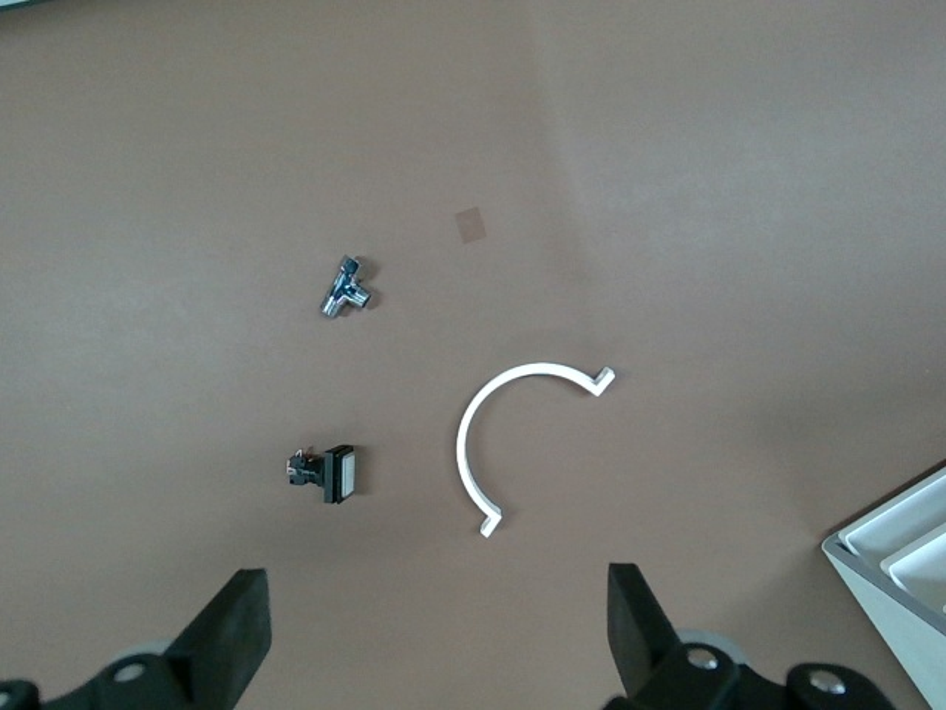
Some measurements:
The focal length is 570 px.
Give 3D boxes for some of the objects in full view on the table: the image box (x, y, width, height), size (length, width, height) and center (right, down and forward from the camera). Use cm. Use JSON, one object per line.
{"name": "white curved plastic handle", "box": [457, 362, 158, 175], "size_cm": [19.7, 9.2, 2.3], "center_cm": [3.9, 6.9, 54.7]}

